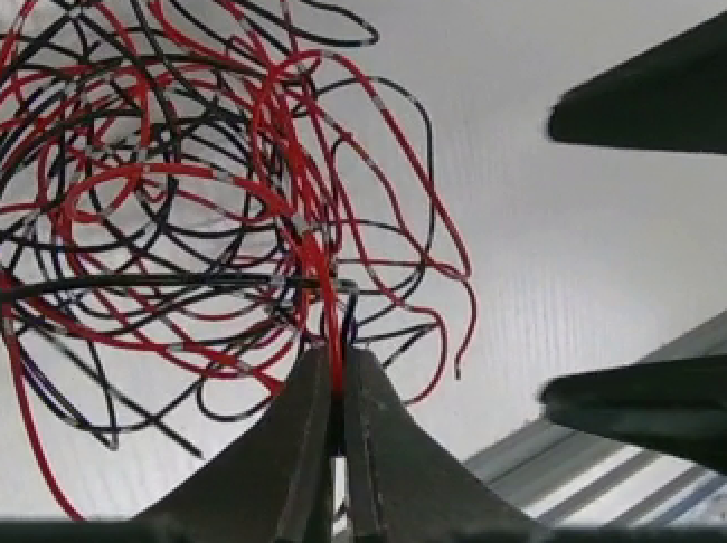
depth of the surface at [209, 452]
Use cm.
27.4 cm
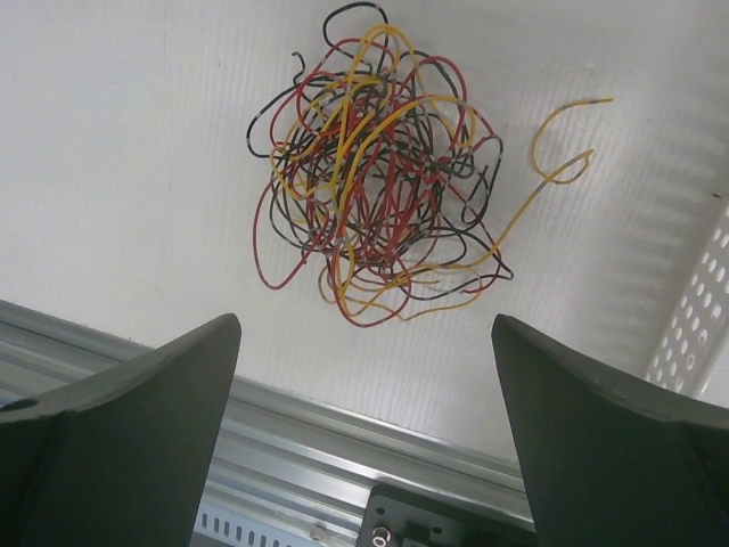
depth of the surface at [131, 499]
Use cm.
8.3 cm
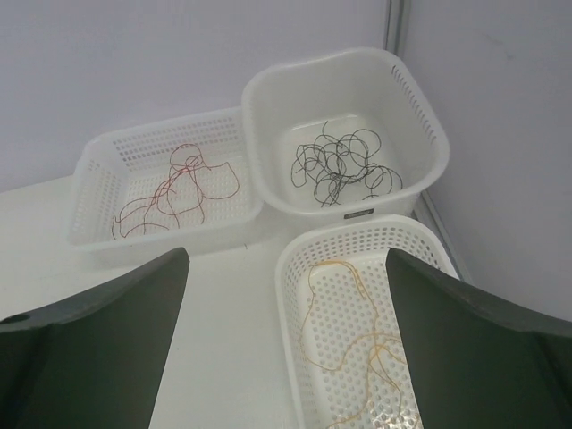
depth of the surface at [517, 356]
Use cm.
6.4 cm
